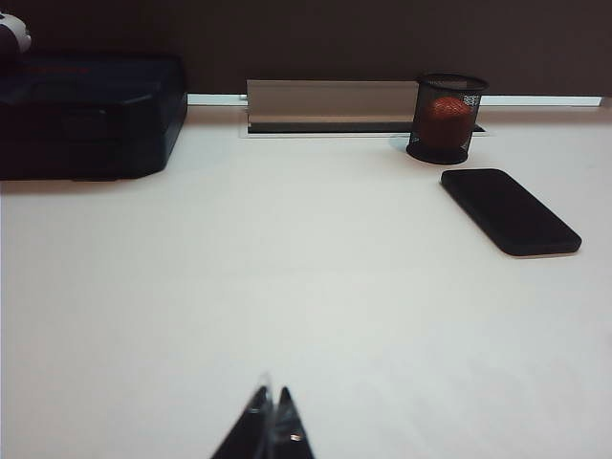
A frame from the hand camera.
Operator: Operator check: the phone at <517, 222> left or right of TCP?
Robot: Right.
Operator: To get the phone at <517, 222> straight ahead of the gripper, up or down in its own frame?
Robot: Down.
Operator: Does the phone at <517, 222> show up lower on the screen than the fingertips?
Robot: No.
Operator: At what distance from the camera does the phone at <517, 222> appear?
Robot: 17.0 inches.
